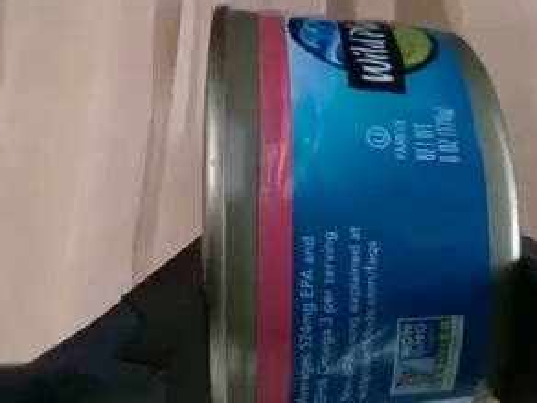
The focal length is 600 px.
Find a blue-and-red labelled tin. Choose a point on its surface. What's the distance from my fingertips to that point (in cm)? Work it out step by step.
Where the fingertips would meet: pixel (364, 248), depth ≈ 10.9 cm
Blue-and-red labelled tin: pixel (361, 218), depth ≈ 7.8 cm
Forward = object depth - fingertip depth = 7.8 - 10.9 = -3.1 cm
Right of the fingertips ≈ -0.3 cm
Down from the fingertips ≈ -0.9 cm
Distance = sqrt(forward^2 + right^2 + down^2) = sqrt((-3.1)^2 + (-0.3)^2 + (-0.9)^2) = 3.2 cm
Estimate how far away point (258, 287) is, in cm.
7.6
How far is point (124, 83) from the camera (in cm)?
33.9
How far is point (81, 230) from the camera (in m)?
0.305
